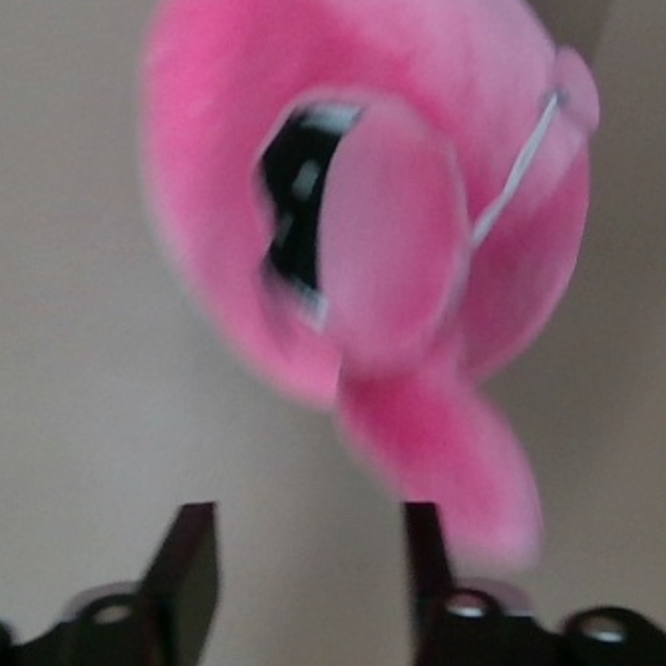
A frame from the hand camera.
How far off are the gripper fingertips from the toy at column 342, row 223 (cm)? 10.7cm
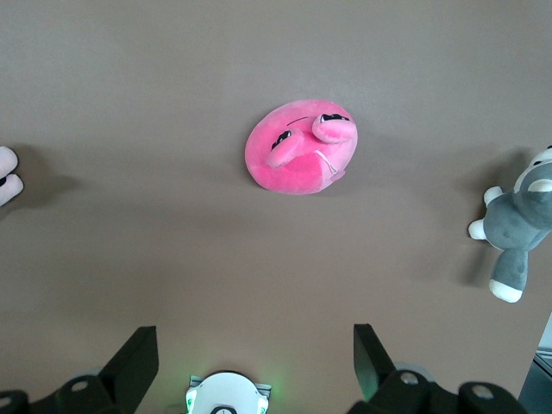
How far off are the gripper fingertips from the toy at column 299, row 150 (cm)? 37.4cm
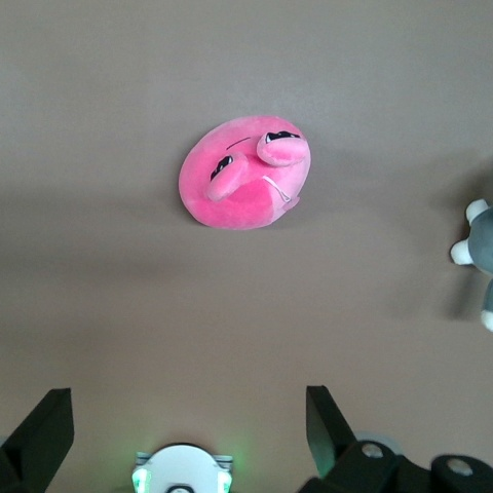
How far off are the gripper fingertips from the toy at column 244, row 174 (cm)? 39.0cm
